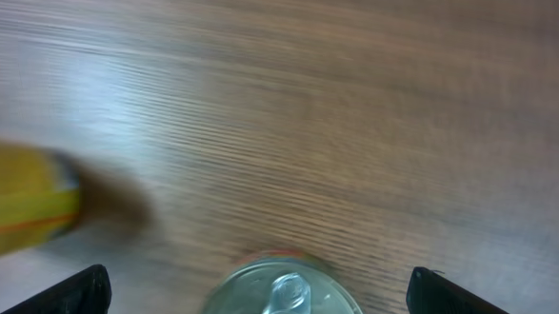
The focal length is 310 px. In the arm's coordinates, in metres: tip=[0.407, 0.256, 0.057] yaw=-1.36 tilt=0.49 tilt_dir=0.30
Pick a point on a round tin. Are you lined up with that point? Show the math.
Round tin: at (279, 301)
Spot straight below the gripper: (265, 240)
Gap right in the picture: about 0.007 m
Gap up in the picture: about -0.019 m
Picture right, in the arm's axes = (cos(yaw), sin(yaw)) = (cos(-1.36), sin(-1.36)) = (0.209, -0.978)
Picture up, in the arm's axes = (-sin(yaw), cos(yaw)) = (0.978, 0.209)
Move = gap right * picture right + gap up * picture up = 0.007 * (0.209, -0.978) + (-0.019) * (0.978, 0.209) = (-0.017, -0.011) m
New position = tip + move = (0.407, 0.256) + (-0.017, -0.011) = (0.390, 0.245) m
Length of the move = sqrt((-0.017)^2 + (-0.011)^2) = 0.02025 m
Lined up (within 0.02 m)? 0.02025 >= 0.02, so no
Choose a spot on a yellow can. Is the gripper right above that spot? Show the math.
Yellow can: at (17, 181)
Spot straight below the gripper: (265, 240)
Gap right in the picture: about -0.110 m
Gap up in the picture: about 0.030 m
Picture right, in the arm's axes = (cos(yaw), sin(yaw)) = (cos(-1.36), sin(-1.36)) = (0.209, -0.978)
Picture up, in the arm's axes = (-sin(yaw), cos(yaw)) = (0.978, 0.209)
Move = gap right * picture right + gap up * picture up = -0.110 * (0.209, -0.978) + 0.030 * (0.978, 0.209) = (0.006, 0.114) m
New position = tip + move = (0.407, 0.256) + (0.006, 0.114) = (0.413, 0.370) m
Length of the move = sqrt(0.006^2 + 0.114^2) = 0.114 m
Lined up (within 0.02 m)? 0.114 >= 0.02, so no
